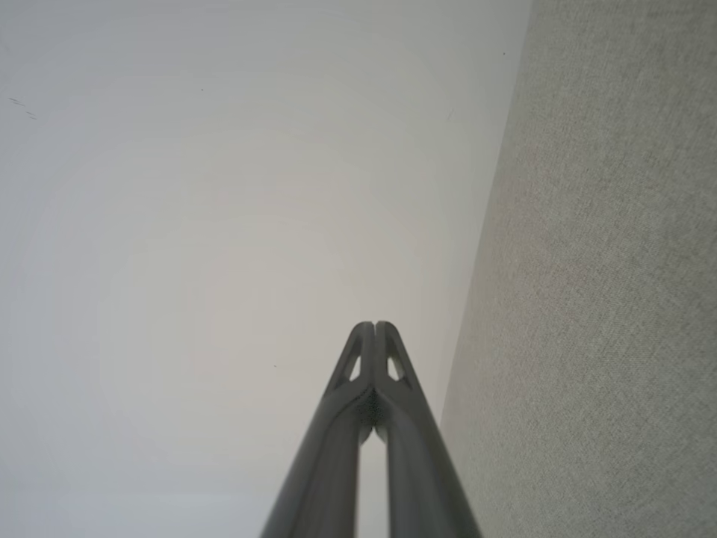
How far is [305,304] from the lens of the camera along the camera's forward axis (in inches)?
26.15

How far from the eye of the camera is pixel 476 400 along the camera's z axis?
388 mm

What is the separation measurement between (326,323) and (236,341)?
0.172 metres

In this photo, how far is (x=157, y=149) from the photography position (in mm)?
557

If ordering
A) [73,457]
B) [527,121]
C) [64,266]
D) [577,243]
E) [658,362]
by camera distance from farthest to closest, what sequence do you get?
1. [73,457]
2. [64,266]
3. [527,121]
4. [577,243]
5. [658,362]

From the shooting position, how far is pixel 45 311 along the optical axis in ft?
2.073

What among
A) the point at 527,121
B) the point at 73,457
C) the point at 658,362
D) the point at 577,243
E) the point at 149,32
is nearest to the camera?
the point at 658,362

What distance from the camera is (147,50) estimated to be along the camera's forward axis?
493 millimetres

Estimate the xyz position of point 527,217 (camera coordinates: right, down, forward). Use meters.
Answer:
(0.126, -0.038, 0.269)

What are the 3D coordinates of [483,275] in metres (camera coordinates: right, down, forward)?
(0.129, 0.007, 0.376)

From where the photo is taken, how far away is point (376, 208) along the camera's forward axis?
0.612m

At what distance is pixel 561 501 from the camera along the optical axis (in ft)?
0.715

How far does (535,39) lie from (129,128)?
54.3 cm

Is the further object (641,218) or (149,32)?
(149,32)

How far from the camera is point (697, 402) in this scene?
129mm

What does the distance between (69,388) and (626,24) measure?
948 millimetres

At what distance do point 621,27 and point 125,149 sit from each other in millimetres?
618

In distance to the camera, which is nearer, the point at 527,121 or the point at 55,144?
the point at 527,121

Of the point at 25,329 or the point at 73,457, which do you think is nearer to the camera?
the point at 25,329

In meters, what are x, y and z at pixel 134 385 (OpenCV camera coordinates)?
(-0.431, 0.226, 0.718)

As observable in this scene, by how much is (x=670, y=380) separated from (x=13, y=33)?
0.768 m

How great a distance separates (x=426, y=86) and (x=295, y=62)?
184 millimetres

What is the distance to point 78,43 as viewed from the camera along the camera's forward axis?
48.6 centimetres
